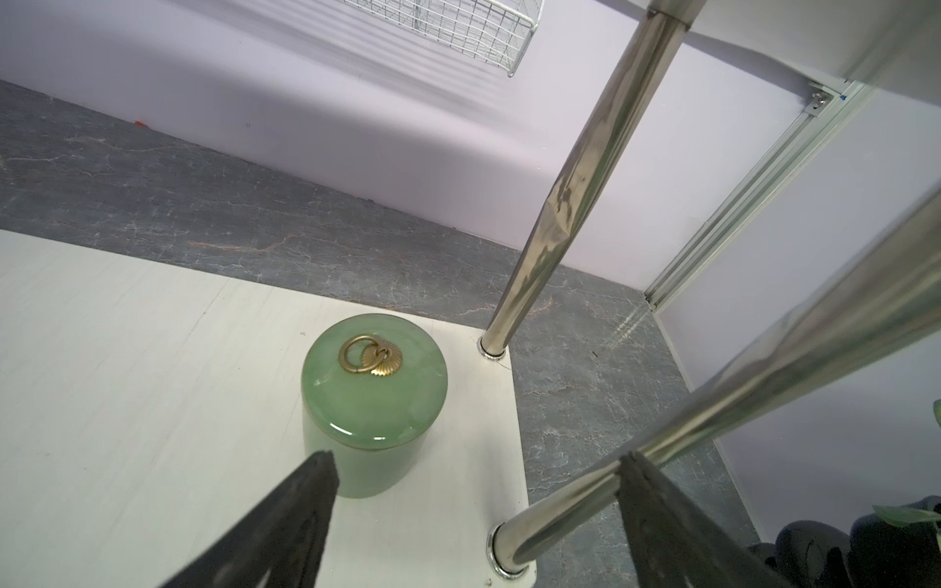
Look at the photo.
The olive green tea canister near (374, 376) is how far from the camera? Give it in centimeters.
Around 17.6 cm.
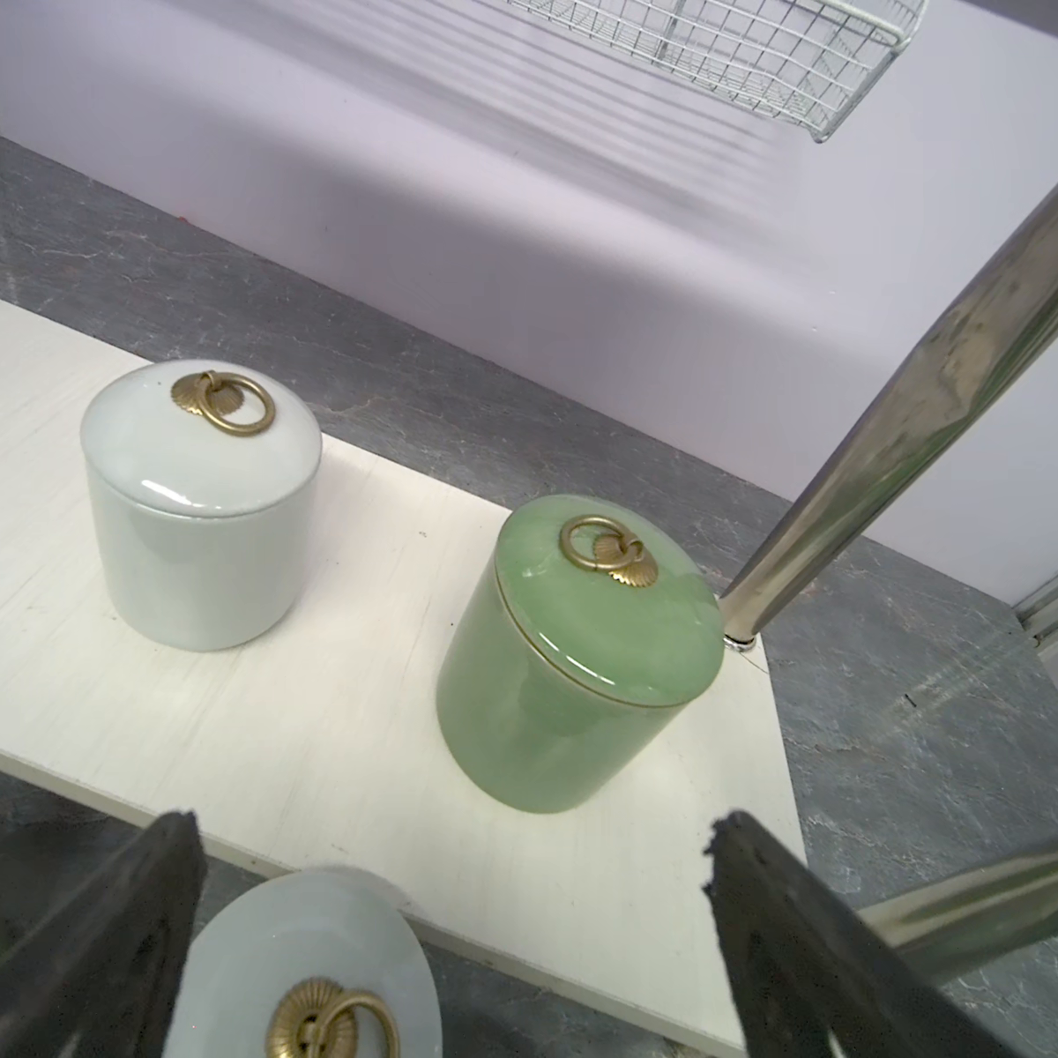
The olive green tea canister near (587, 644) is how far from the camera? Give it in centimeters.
Around 17.3 cm.
